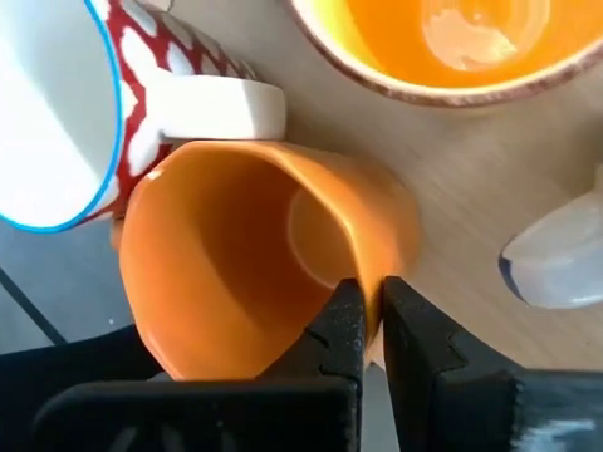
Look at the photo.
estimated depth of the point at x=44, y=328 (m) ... 1.662
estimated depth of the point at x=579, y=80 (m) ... 0.153
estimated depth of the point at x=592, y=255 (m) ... 0.096
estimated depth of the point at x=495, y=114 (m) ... 0.168
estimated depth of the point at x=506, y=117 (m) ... 0.166
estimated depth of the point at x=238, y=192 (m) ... 0.156
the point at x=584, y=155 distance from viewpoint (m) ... 0.157
